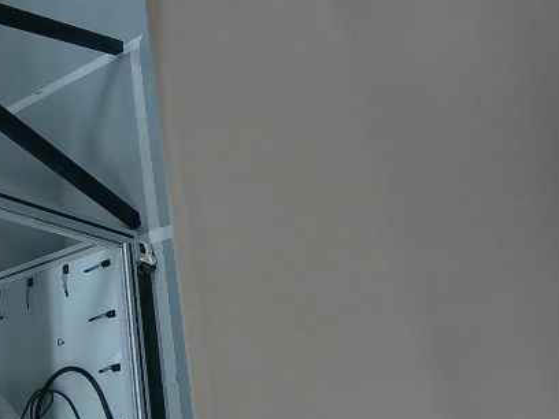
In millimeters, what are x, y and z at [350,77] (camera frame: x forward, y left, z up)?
(580, -62, 118)

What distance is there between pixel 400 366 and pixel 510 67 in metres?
0.251

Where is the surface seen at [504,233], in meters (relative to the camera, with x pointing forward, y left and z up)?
(0.494, -0.169, -0.018)

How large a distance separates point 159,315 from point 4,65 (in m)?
1.064

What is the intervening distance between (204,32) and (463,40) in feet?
0.850

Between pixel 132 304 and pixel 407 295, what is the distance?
107.4 centimetres

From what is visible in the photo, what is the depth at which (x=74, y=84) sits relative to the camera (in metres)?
1.845

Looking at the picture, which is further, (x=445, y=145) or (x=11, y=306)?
(x=11, y=306)

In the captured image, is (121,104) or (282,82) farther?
(121,104)

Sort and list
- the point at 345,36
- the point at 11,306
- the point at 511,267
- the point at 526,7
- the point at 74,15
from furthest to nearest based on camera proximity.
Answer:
the point at 74,15, the point at 11,306, the point at 345,36, the point at 526,7, the point at 511,267

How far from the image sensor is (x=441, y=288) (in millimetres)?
502

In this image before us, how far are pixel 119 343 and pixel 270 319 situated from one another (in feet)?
3.277

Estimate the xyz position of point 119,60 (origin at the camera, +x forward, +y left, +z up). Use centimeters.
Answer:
(178.4, 45.0, 42.0)

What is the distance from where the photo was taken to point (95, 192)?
1517mm

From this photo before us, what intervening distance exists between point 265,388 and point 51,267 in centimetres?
124.7

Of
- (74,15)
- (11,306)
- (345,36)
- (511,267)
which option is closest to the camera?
(511,267)

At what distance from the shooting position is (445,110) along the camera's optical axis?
0.538 meters

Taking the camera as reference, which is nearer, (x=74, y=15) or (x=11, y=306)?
(x=11, y=306)

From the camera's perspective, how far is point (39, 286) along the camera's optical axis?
1637 millimetres

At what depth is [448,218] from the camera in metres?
0.516

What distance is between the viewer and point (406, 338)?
50.1 cm

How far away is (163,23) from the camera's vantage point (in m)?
0.685

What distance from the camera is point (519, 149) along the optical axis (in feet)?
1.663
